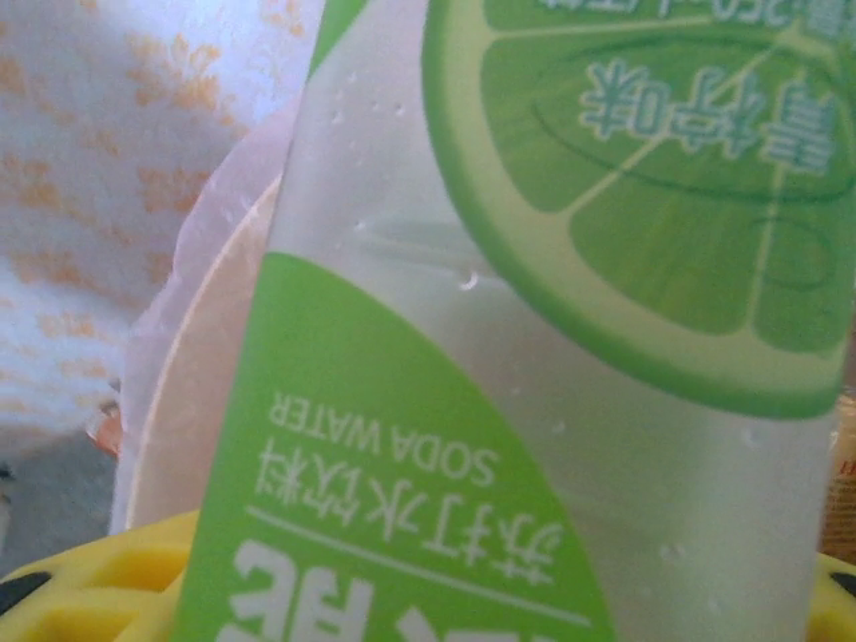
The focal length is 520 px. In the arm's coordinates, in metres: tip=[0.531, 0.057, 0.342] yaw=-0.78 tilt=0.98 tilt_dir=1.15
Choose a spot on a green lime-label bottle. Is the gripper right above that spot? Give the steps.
Green lime-label bottle: pixel (535, 335)
Going straight down, the gripper lands at: (435, 513)
Offset right in the picture: about 0.031 m
Offset up in the picture: about 0.014 m
Picture right, in the arm's axes = (cos(yaw), sin(yaw)) = (cos(-0.78), sin(-0.78)) = (0.711, -0.703)
Picture up, in the arm's axes = (-sin(yaw), cos(yaw)) = (0.703, 0.711)
Move = offset right * picture right + offset up * picture up = 0.031 * (0.711, -0.703) + 0.014 * (0.703, 0.711) = (0.032, -0.012) m
Goal = tip + move = (0.531, 0.057) + (0.032, -0.012) = (0.563, 0.045) m
Distance to move = sqrt(0.032^2 + (-0.012)^2) = 0.034 m
Lined up (within 0.02 m)? 0.034 >= 0.02, so no
